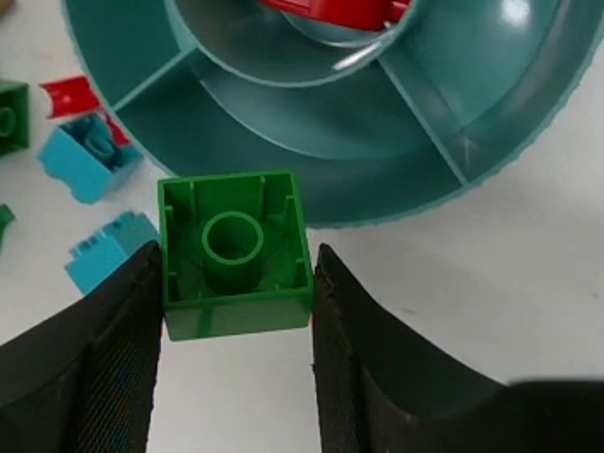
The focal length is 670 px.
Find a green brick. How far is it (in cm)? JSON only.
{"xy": [238, 269], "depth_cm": 14.0}
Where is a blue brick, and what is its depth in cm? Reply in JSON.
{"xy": [82, 158], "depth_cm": 28.0}
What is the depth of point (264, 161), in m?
0.238
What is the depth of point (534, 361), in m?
0.286
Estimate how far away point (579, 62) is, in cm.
16.3
